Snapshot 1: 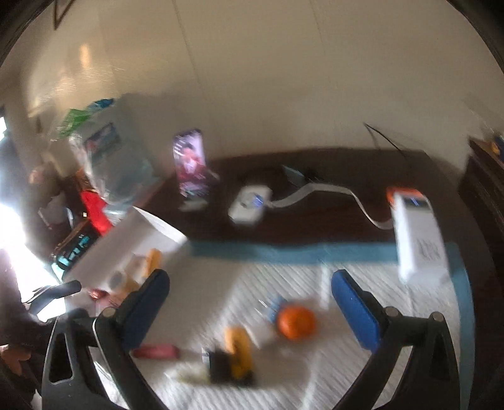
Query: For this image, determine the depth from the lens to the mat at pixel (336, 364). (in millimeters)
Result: ~145 millimetres
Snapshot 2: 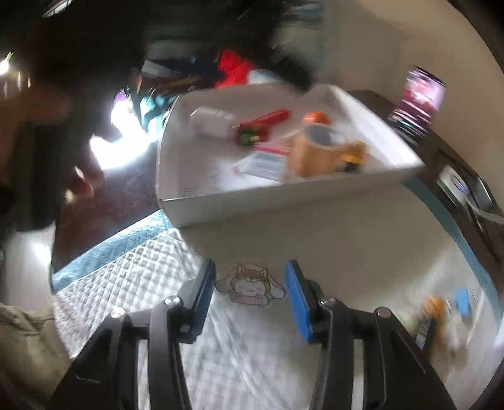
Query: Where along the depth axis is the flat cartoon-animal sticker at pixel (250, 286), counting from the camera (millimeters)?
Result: ~137 millimetres
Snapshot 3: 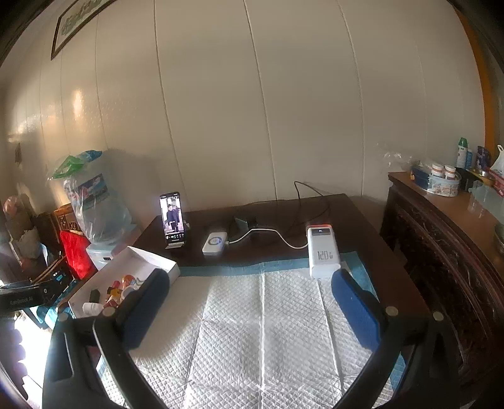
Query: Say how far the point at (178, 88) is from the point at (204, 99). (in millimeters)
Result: ~127 millimetres
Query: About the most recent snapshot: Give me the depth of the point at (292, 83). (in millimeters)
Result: ~590 millimetres
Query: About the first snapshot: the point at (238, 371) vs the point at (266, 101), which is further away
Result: the point at (266, 101)
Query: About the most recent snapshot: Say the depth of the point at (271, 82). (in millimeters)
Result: ~597 millimetres
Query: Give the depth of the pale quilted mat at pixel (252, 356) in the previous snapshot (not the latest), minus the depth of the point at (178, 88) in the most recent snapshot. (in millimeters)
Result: -516 millimetres
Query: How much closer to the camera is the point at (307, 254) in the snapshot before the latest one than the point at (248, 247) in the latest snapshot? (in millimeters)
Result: 393 millimetres
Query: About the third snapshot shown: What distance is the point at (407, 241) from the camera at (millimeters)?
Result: ~598 millimetres
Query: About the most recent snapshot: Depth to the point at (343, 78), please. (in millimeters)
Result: ~548 millimetres
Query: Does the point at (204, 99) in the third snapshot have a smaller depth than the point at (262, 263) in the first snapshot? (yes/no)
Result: no
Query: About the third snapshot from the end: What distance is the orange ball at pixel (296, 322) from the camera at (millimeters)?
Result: ~175 millimetres
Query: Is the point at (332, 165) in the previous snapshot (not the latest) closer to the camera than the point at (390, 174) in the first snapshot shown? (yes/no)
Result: yes
